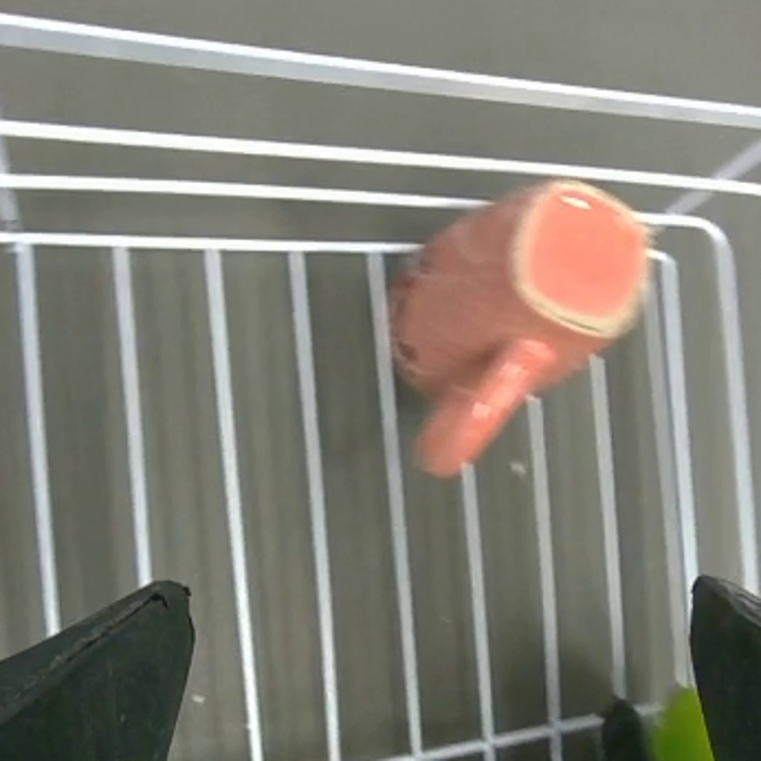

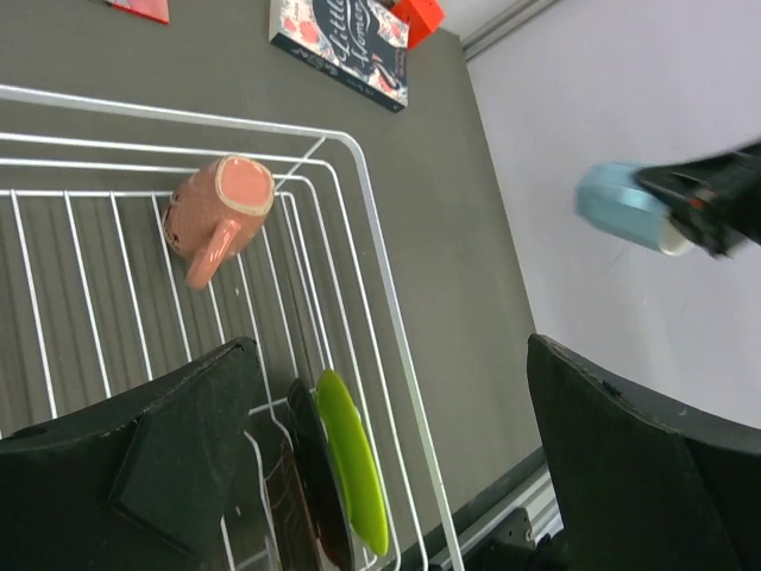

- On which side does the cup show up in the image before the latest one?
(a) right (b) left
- a
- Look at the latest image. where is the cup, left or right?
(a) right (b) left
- b
